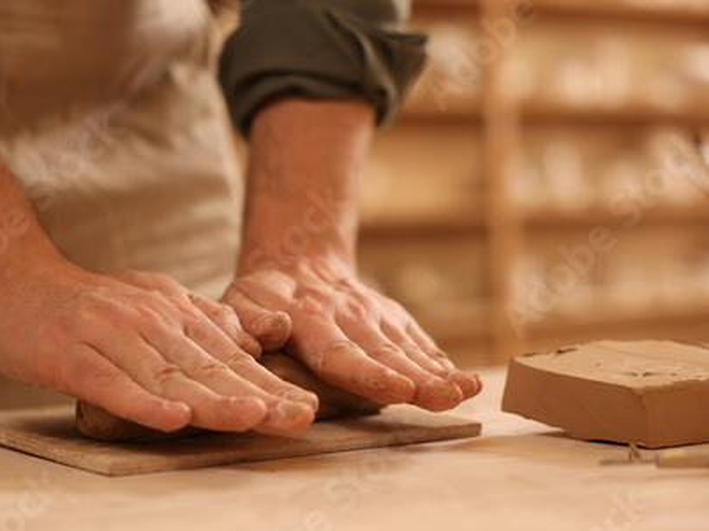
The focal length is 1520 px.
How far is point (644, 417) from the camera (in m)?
0.764
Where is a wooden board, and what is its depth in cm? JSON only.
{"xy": [198, 448], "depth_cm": 78.6}
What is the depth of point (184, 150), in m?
1.217
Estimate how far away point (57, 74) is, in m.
1.125
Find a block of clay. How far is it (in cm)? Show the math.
Location: (274, 364)
Edge pixels: (80, 427), (376, 403)
Size in pixels = sqrt((376 - 80)^2 + (427 - 403)^2) = 297 px
True size: about 16.8 cm
Distance = focal length * true size / size in pixels = 1520 * 16.8 / 297 = 86.0 cm
